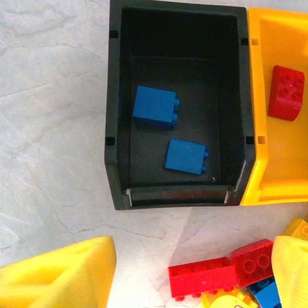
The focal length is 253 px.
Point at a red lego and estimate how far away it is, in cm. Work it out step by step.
Pixel: (285, 93)
Edges: (283, 119), (290, 68)
Size in the image = √((290 − 283)² + (119 − 68)²) = 51 px
Actual size ≈ 5.9 cm
Distance = focal length × actual size / size in the image = 253 × 5.9 / 51 = 29.3 cm
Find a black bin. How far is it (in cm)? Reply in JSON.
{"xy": [177, 106], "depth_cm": 25.7}
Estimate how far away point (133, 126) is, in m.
0.27
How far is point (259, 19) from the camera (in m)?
0.23
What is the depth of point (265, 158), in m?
0.21
